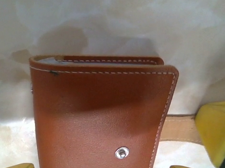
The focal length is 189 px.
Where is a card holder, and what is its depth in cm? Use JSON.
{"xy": [93, 132], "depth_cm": 10.2}
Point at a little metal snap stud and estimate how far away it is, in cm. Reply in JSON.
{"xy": [121, 153], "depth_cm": 11.2}
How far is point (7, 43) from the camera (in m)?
0.094
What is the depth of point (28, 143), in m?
0.122
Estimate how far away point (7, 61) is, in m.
0.098
